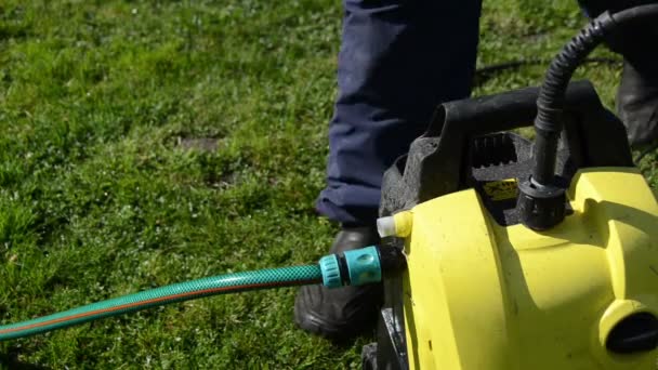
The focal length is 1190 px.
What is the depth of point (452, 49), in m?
1.36
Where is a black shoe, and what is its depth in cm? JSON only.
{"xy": [341, 301], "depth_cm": 143.4}
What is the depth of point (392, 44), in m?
1.32
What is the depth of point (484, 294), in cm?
94.4
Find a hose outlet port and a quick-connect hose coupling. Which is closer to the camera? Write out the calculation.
Hose outlet port: at (540, 205), depth ≈ 96.2 cm
Quick-connect hose coupling: at (352, 267), depth ≈ 107.0 cm
Depths: 96.2 < 107.0
Closer to the camera: hose outlet port
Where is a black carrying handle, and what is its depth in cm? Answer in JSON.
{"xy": [505, 110], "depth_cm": 99.6}
